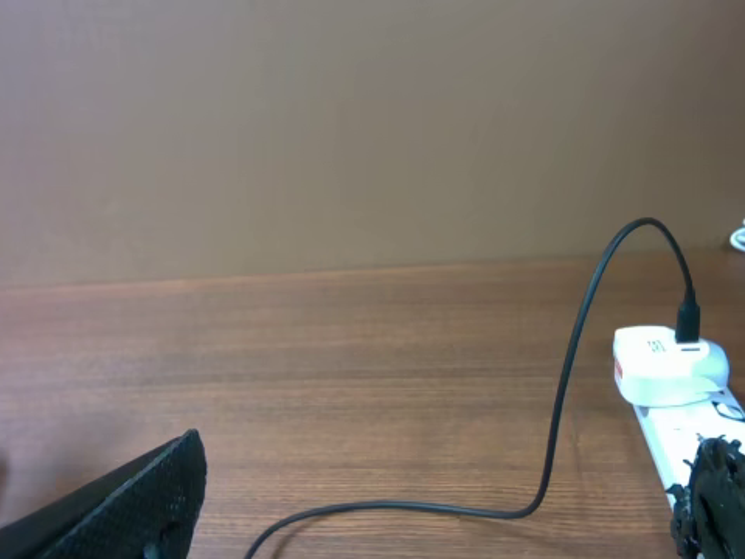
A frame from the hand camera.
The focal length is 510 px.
Operator: How far do the arm's fingertips sit from the white adapter seen at (672, 374)?
(A) 5.7 cm
(B) 12.4 cm
(C) 2.6 cm
(D) 27.3 cm
Robot: D
